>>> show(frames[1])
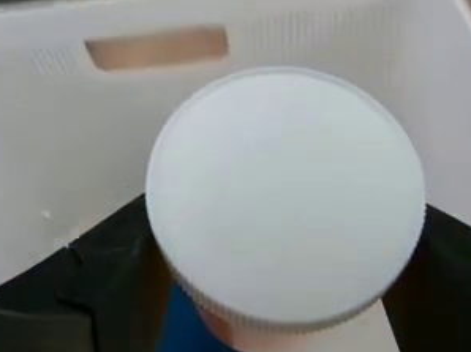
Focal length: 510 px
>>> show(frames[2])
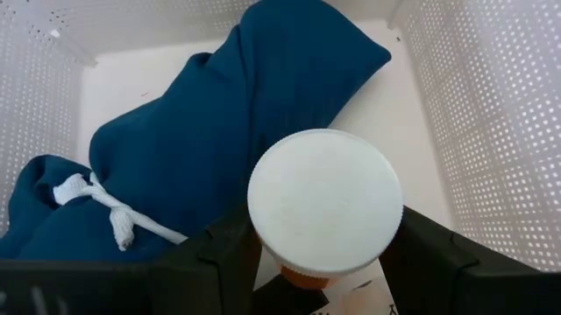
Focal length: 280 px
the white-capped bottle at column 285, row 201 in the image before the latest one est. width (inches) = 1.7
